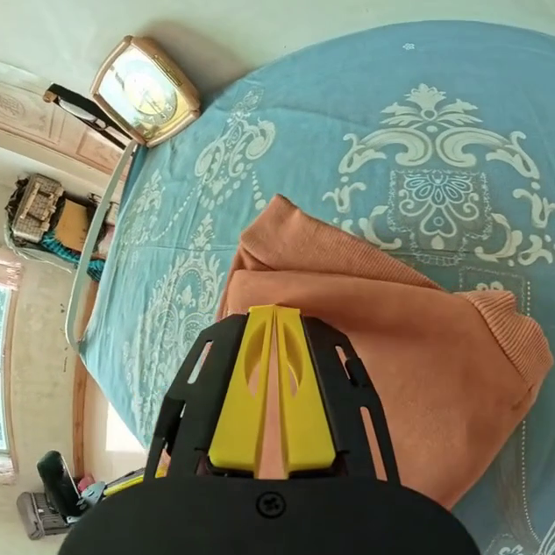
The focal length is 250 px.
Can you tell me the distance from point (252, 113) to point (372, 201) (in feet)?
1.491

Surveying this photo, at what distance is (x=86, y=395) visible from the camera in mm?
2665

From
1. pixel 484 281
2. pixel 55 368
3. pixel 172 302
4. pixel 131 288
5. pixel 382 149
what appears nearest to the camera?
pixel 484 281

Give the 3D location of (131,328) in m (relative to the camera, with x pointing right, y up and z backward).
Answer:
(-0.429, -0.136, -0.630)

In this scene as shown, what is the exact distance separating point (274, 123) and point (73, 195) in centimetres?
276.8

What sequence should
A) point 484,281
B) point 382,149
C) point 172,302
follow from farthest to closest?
point 172,302 → point 382,149 → point 484,281

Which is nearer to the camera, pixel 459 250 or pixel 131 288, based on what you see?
pixel 459 250

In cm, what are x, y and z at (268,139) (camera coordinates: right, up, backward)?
(-1.8, 30.1, -49.8)

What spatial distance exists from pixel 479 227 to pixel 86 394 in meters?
4.266

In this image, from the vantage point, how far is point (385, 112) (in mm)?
346

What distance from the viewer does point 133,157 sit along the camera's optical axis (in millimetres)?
1002

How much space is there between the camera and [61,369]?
2.424 metres

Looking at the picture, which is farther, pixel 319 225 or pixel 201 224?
pixel 201 224

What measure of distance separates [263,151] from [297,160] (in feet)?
0.363

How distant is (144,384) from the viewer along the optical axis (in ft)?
1.686

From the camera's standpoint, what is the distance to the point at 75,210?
6.738 ft

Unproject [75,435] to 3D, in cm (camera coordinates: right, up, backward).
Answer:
(-310.9, -226.2, -243.1)

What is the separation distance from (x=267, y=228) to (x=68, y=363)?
3.876 m

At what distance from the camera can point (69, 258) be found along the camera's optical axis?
206.5 cm

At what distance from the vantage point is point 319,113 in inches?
16.98

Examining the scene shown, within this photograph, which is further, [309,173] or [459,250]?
[309,173]

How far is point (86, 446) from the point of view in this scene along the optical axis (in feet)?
8.037

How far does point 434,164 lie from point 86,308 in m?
3.765
